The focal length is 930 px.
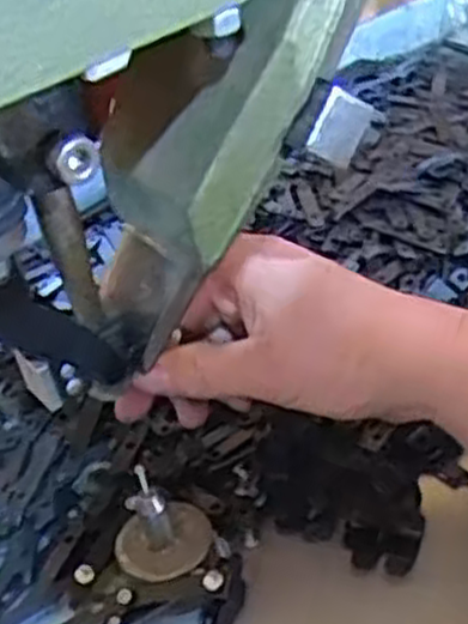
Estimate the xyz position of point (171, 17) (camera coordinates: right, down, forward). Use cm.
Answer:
(-1.4, -6.9, 22.9)

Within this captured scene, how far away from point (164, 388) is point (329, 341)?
73 millimetres

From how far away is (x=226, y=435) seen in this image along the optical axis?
1.412 ft

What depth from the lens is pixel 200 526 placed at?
394 mm

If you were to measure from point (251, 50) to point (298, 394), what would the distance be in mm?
138

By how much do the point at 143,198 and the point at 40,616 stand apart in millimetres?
185

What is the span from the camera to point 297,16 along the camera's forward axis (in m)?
0.252

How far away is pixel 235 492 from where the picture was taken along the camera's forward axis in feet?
1.345

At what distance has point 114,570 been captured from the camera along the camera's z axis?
0.381m

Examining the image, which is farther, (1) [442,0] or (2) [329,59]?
(1) [442,0]

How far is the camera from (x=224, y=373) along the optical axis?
0.360 metres

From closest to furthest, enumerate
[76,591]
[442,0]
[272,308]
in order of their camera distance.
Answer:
[272,308] < [76,591] < [442,0]

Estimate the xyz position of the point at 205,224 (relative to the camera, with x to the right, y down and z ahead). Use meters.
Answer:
(-0.008, -0.025, 0.277)

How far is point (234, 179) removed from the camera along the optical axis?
0.890 ft

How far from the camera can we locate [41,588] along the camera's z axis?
1.272ft

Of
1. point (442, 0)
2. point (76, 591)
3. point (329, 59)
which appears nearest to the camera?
point (329, 59)

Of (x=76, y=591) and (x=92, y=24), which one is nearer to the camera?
(x=92, y=24)

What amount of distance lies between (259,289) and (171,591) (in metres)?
0.126

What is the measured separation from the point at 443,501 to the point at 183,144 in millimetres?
206

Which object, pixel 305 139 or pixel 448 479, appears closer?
pixel 305 139

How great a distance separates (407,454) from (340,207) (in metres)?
0.171

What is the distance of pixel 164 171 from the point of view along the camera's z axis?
285 mm

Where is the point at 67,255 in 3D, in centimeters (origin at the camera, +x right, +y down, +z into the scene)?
(-5.0, -1.7, 29.0)
